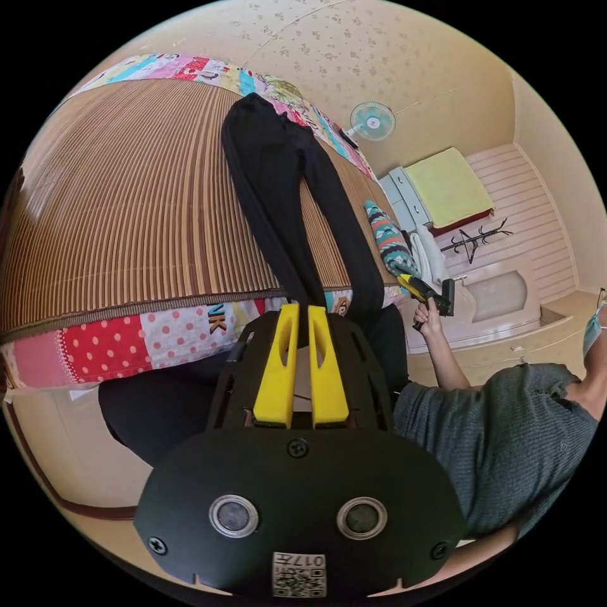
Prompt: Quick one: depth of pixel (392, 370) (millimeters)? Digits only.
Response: 559

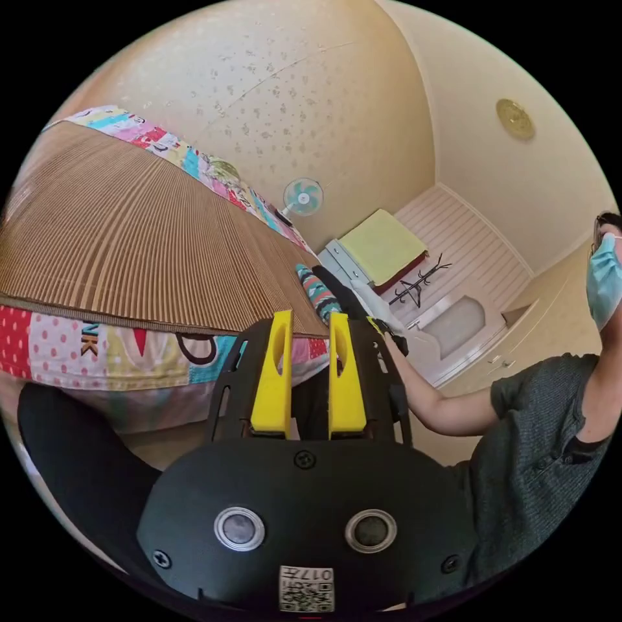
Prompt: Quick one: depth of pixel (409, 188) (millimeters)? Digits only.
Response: 2344

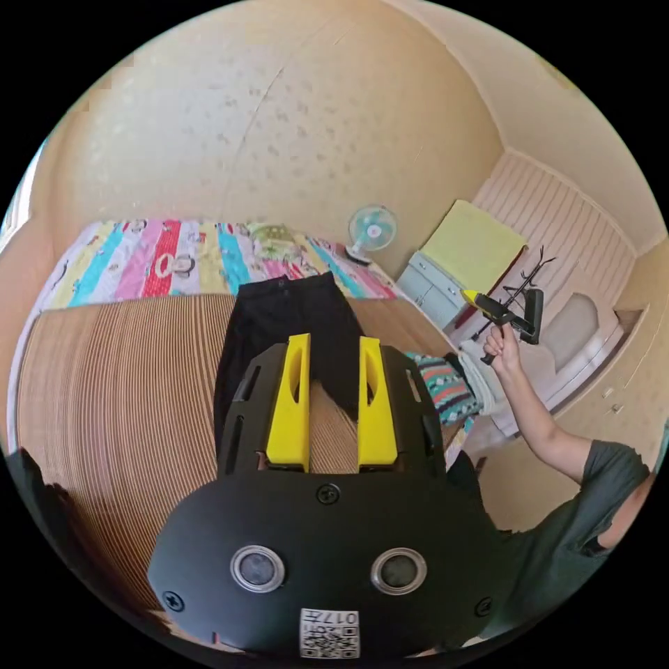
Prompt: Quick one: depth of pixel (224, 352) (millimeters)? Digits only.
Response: 516

